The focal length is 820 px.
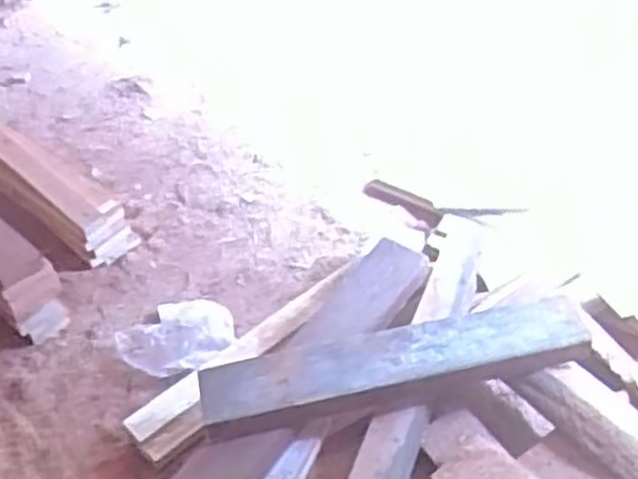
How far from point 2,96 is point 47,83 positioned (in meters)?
0.129

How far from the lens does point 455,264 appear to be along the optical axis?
4.804 ft

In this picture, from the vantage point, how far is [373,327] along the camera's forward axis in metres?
1.369

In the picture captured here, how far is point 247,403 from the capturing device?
128.0 centimetres

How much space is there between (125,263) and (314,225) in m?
0.396

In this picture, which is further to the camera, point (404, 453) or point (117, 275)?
point (117, 275)

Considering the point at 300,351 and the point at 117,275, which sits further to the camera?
the point at 117,275

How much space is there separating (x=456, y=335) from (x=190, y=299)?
0.578m

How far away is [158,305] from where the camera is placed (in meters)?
1.613

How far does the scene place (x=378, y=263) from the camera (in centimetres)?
142.0

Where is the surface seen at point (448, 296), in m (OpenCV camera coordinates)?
(0.225, 0.100, 1.416)

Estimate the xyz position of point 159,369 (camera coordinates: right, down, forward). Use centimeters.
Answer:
(-28.5, 23.3, 148.0)

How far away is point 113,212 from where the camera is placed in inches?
66.60

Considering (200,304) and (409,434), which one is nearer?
(409,434)

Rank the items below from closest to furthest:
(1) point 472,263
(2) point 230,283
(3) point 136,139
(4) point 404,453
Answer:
1. (4) point 404,453
2. (1) point 472,263
3. (2) point 230,283
4. (3) point 136,139

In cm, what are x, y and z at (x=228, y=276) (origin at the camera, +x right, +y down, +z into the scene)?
(-18.1, 7.4, 164.3)

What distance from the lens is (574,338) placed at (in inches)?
49.42

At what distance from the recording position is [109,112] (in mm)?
1940

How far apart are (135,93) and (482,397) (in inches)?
42.48

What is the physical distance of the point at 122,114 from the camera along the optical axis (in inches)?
76.09

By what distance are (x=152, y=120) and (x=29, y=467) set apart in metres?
0.854

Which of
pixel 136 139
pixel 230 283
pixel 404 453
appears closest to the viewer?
pixel 404 453

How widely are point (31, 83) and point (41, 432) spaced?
37.48 inches
